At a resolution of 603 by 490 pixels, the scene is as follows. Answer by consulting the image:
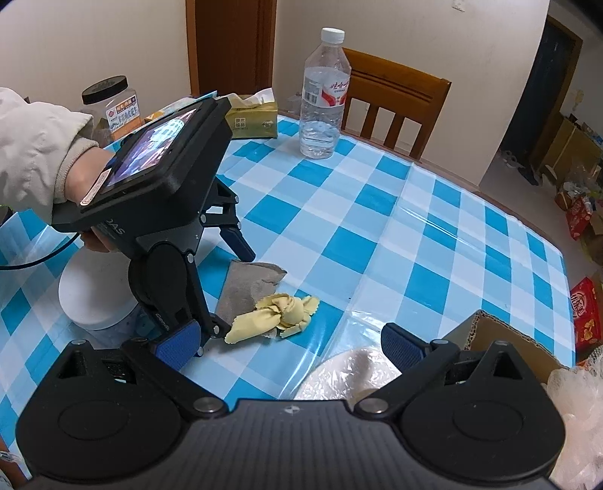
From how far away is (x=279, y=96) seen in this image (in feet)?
6.69

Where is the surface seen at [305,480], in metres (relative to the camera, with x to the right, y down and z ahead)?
(0.002, 0.037, 0.036)

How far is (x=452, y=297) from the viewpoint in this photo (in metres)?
0.31

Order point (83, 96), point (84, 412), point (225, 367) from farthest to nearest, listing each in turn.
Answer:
point (83, 96), point (225, 367), point (84, 412)

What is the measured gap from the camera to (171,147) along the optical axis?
4.89 inches

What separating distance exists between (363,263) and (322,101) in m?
0.24

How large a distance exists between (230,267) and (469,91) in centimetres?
190.9

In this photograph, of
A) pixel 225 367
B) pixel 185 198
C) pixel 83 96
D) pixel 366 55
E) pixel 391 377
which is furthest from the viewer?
pixel 366 55

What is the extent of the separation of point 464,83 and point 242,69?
1.63 meters

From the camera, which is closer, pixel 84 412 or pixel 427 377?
pixel 84 412

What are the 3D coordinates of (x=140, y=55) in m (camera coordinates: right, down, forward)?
(-0.702, -0.946, 0.896)

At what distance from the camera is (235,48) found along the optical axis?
1.67 m

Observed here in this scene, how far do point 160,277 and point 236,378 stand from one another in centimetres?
12.9

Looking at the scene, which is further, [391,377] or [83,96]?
[83,96]

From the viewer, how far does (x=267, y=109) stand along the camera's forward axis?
0.46m

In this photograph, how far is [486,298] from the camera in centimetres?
31.5

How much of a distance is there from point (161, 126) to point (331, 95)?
0.29 meters

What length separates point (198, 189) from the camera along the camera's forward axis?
0.13 meters

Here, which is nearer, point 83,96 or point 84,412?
point 84,412

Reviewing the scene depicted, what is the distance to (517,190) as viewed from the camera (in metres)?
1.96

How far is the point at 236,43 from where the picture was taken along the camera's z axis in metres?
1.64

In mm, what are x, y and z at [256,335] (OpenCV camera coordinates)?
(-32, 68, 244)

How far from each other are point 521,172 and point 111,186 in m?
3.49
